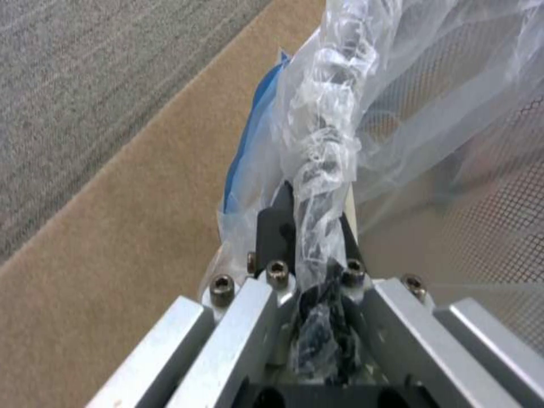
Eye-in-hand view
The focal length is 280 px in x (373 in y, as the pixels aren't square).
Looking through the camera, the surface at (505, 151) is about 192 millimeters away.
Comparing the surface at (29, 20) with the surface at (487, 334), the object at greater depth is the surface at (29, 20).
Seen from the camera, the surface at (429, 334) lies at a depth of 71 millimeters.
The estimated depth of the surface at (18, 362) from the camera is 317 millimeters.
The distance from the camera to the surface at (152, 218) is 413 millimeters.
